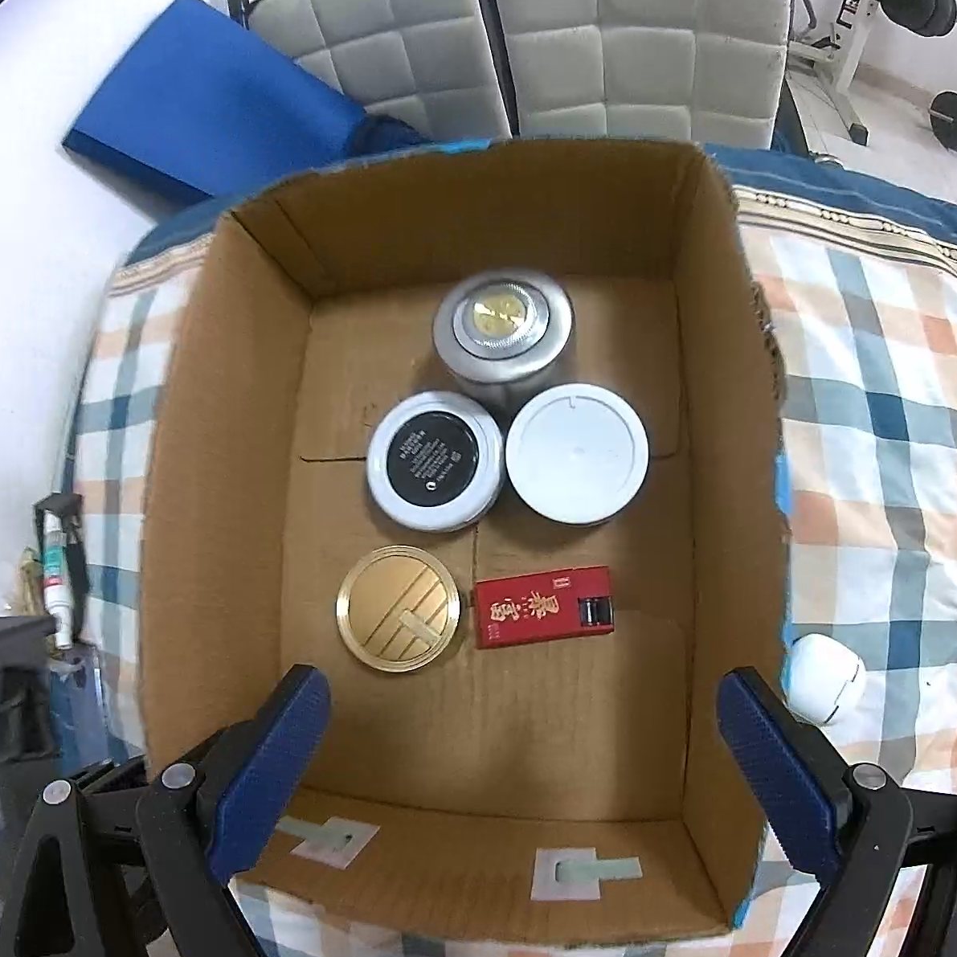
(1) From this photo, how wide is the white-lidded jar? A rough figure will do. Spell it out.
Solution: Seven centimetres.
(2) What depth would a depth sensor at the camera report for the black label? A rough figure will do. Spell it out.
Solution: Twenty-four centimetres.
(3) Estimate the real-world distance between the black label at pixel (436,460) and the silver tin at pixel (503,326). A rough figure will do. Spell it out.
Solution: Seven centimetres.
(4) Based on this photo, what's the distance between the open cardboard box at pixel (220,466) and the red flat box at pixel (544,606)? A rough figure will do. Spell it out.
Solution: Eighteen centimetres.
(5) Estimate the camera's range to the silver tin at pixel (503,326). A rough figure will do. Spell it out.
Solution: Twenty-one centimetres.
